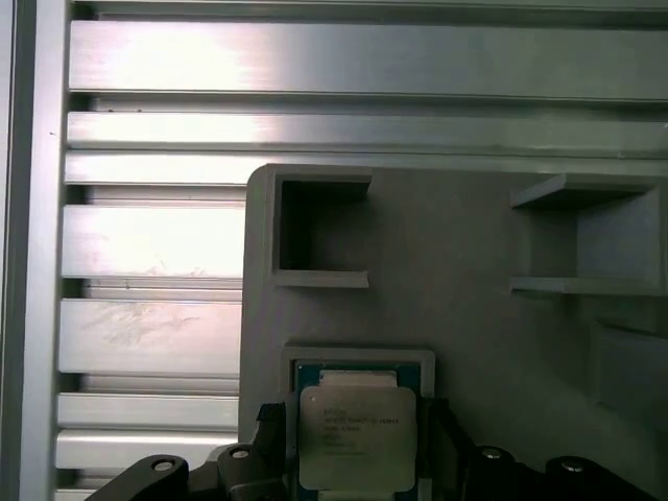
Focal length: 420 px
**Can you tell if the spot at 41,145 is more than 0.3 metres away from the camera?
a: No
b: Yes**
a

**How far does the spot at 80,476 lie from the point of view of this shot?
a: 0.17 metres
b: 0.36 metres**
a

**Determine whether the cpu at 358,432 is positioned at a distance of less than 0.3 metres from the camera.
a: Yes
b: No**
a

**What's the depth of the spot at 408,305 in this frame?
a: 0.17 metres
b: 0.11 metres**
a

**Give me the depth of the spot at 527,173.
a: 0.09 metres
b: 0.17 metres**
b

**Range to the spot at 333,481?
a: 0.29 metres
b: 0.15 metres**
b

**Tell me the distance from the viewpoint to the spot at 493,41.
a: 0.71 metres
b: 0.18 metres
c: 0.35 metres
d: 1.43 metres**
b

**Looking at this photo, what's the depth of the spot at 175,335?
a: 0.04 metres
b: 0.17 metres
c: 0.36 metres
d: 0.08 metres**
b

